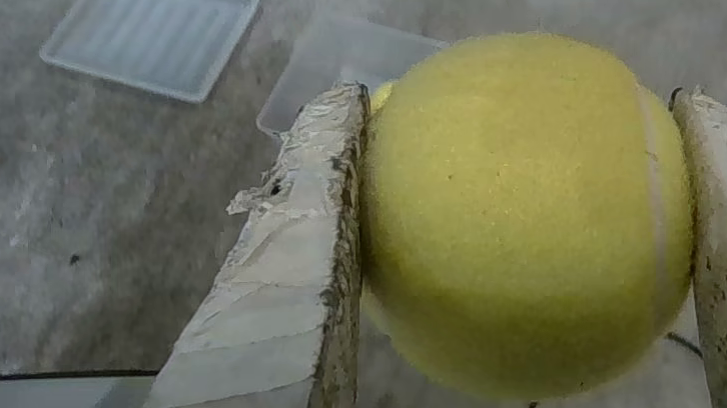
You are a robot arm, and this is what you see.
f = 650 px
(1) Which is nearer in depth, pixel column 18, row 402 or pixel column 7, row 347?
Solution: pixel column 18, row 402
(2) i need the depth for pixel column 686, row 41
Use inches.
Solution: around 30.4 inches
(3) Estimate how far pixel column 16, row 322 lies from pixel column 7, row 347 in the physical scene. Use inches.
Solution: around 1.1 inches
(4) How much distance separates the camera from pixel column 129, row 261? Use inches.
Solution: around 32.9 inches
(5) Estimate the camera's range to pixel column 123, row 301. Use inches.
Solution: around 32.3 inches
